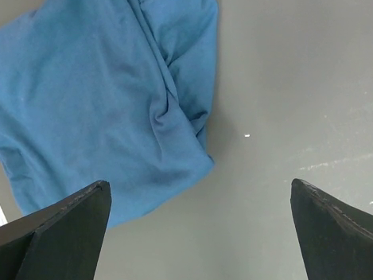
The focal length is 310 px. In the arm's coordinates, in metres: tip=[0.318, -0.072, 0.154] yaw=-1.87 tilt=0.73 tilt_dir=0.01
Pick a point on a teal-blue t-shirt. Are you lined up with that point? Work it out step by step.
Teal-blue t-shirt: at (91, 91)
Going straight down, the gripper lands at: (241, 141)
Offset right in the picture: about -0.131 m
Offset up in the picture: about 0.045 m
Picture right, in the arm's axes = (cos(yaw), sin(yaw)) = (cos(-1.87), sin(-1.87)) = (-0.295, -0.956)
Picture up, in the arm's axes = (-sin(yaw), cos(yaw)) = (0.956, -0.295)
Move = offset right * picture right + offset up * picture up = -0.131 * (-0.295, -0.956) + 0.045 * (0.956, -0.295) = (0.082, 0.112) m
Goal = tip + move = (0.318, -0.072) + (0.082, 0.112) = (0.400, 0.040) m
Distance to move = sqrt(0.082^2 + 0.112^2) = 0.139 m
Lined up (within 0.02 m)? 0.139 >= 0.02, so no
